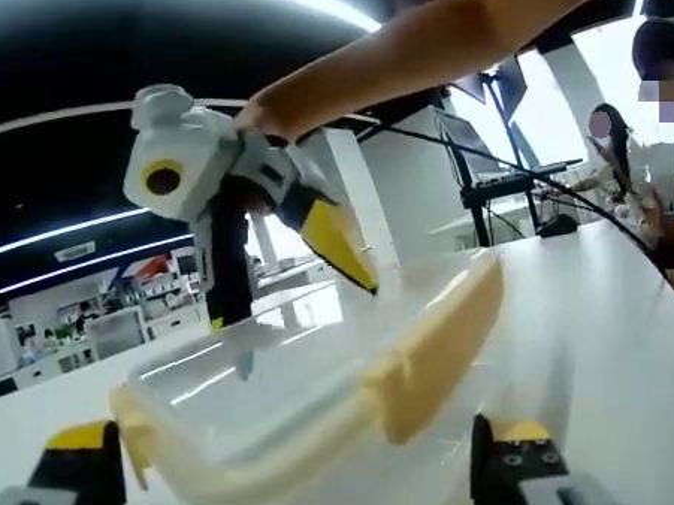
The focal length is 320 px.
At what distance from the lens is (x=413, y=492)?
10.1cm

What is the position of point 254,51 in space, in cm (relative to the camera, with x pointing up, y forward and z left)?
(185.1, 237.2, 66.6)

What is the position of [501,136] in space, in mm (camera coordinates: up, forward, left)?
(1623, 3752, -2337)

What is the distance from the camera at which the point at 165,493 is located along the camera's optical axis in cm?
12.0

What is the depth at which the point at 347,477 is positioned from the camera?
123 mm

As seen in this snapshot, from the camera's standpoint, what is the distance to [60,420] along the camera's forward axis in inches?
9.78

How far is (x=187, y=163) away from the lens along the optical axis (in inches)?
7.16

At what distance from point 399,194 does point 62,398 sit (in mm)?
5301

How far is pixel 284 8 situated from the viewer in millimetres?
1961

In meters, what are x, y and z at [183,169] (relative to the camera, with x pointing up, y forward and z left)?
(0.056, 0.183, 0.098)

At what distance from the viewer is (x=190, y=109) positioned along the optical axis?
183 millimetres

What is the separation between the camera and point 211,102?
269.4 centimetres

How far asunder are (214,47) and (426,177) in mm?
3693

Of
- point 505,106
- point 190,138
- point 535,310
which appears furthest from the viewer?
point 505,106

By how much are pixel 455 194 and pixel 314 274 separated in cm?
276.6

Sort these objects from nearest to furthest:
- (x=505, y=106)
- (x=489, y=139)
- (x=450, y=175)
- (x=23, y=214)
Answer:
(x=505, y=106)
(x=23, y=214)
(x=489, y=139)
(x=450, y=175)

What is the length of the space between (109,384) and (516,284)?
639 mm

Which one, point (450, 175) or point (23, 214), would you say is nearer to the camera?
point (23, 214)

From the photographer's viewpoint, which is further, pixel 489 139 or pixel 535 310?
pixel 489 139

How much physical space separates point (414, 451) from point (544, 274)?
0.302 meters

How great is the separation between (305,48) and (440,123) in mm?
2547

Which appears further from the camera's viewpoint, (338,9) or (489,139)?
(489,139)

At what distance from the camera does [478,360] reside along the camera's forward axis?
200 millimetres
